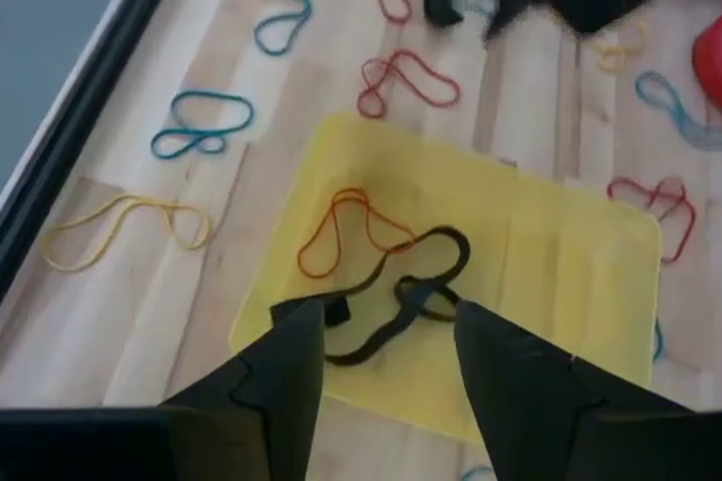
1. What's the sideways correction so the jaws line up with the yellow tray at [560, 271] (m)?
Looks like 0.159 meters to the right.
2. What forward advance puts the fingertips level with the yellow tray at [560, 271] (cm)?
Roughly 22.7 centimeters.
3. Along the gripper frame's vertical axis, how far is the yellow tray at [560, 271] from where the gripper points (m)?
Move the gripper 0.085 meters down.
